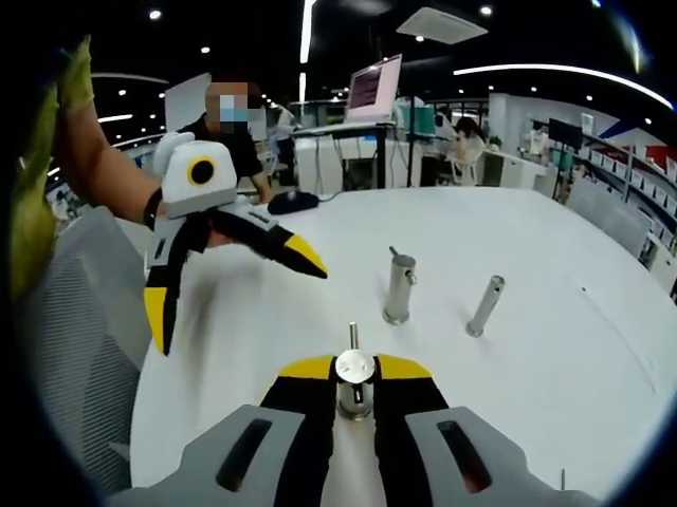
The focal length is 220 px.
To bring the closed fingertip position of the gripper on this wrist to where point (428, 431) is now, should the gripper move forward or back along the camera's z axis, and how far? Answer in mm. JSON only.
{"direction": "back", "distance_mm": 81}

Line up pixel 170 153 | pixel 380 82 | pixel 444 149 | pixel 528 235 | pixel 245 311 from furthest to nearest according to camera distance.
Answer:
pixel 444 149 > pixel 380 82 > pixel 528 235 > pixel 245 311 > pixel 170 153

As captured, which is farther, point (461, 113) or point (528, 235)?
point (461, 113)

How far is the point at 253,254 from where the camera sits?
0.308 m

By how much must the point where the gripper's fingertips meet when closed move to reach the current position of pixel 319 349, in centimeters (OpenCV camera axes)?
(-3.0, 1.6, 5.3)

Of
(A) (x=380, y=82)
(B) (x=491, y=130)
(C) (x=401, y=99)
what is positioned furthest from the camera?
(B) (x=491, y=130)

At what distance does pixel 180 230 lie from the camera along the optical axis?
15.4 centimetres

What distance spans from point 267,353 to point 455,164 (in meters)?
2.312

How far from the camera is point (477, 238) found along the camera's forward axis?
338 millimetres

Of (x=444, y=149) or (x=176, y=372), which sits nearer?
(x=176, y=372)

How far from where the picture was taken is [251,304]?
8.71 inches

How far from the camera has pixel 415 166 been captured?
1957 millimetres

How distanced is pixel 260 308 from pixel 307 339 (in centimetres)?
6.6

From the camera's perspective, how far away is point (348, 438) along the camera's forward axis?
0.368 ft

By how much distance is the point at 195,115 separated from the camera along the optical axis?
8.653 feet

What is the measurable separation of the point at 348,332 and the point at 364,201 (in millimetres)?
349

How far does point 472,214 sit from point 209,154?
472 mm

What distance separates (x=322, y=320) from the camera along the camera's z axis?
205 mm

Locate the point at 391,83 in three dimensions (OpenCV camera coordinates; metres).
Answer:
(0.126, -0.523, 0.516)

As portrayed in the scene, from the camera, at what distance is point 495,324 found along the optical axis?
0.186 meters

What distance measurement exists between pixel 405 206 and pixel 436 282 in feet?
0.817

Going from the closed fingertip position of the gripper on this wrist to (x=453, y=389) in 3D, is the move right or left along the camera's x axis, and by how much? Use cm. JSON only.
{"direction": "right", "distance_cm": 7.5}

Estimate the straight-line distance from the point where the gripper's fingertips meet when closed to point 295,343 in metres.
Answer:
0.078

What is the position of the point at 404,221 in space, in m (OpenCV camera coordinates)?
(0.099, -0.066, 0.393)

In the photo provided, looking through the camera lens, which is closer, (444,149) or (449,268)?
(449,268)

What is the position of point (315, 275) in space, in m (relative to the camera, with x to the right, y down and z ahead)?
(-0.029, 0.015, 0.186)

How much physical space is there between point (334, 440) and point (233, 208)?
217mm
